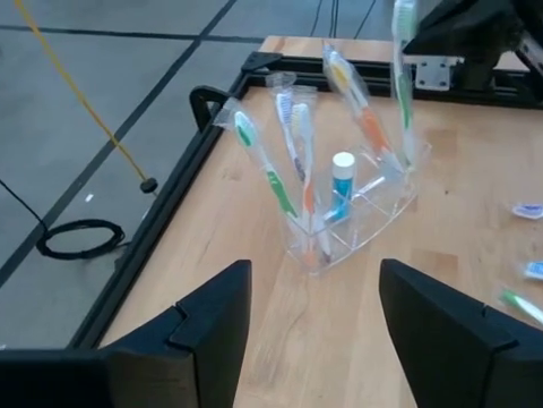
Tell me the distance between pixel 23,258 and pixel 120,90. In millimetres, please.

about 1237 millimetres

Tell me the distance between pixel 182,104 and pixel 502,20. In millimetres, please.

about 2045 millimetres

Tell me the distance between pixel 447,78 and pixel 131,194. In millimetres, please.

about 1489 millimetres

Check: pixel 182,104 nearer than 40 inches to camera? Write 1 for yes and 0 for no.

0

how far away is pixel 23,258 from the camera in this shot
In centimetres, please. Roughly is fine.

about 154 centimetres

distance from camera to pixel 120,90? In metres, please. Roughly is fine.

about 2.33 metres

